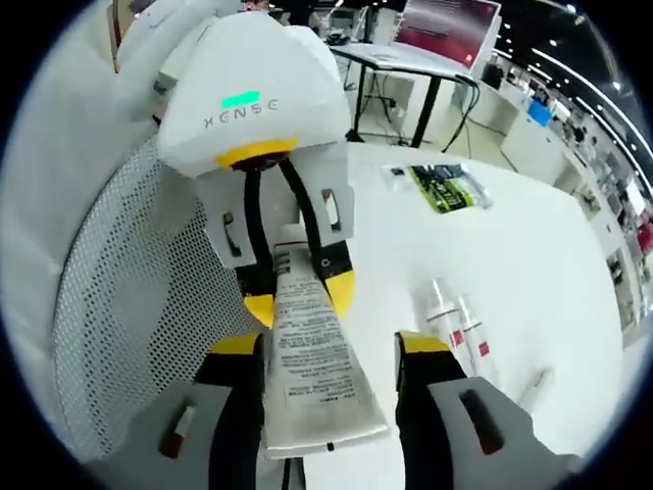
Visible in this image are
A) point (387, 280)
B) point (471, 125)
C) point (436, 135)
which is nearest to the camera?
point (387, 280)

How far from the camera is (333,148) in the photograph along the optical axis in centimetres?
10.6

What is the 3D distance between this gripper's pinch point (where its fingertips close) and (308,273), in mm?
45

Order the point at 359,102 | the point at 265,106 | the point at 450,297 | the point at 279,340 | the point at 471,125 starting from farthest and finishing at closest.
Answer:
1. the point at 471,125
2. the point at 359,102
3. the point at 450,297
4. the point at 279,340
5. the point at 265,106

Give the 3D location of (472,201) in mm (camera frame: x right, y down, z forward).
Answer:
(252, -68, 312)

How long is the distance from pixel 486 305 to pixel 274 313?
257 mm

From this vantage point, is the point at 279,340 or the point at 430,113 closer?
the point at 279,340

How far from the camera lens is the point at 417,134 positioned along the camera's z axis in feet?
2.111

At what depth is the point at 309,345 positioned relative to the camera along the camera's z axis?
0.100 m

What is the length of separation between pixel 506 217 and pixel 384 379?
14.34 inches

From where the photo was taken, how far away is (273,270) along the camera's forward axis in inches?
6.00

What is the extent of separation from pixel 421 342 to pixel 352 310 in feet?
0.420

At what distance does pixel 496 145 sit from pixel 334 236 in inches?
132.59

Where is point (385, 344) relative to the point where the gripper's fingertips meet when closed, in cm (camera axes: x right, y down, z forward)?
(4.5, 4.9, 6.6)

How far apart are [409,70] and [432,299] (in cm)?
38.0

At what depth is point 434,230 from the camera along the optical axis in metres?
0.278

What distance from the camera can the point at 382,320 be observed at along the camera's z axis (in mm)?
208

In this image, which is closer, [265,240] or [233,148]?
[233,148]

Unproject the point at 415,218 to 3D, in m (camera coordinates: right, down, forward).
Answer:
(0.123, -0.031, 0.287)

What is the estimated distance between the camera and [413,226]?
10.99 inches

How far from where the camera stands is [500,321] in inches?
7.98

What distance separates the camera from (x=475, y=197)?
0.318m

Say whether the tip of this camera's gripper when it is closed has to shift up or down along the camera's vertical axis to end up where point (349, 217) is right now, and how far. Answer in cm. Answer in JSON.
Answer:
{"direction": "up", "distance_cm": 6.9}

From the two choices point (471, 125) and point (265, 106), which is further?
point (471, 125)

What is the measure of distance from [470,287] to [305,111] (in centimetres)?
27.9

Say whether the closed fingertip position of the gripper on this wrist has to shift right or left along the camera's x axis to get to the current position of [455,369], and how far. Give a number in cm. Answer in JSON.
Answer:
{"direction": "right", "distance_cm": 3.7}

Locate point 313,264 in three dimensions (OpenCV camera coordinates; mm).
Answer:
(-10, 16, 143)
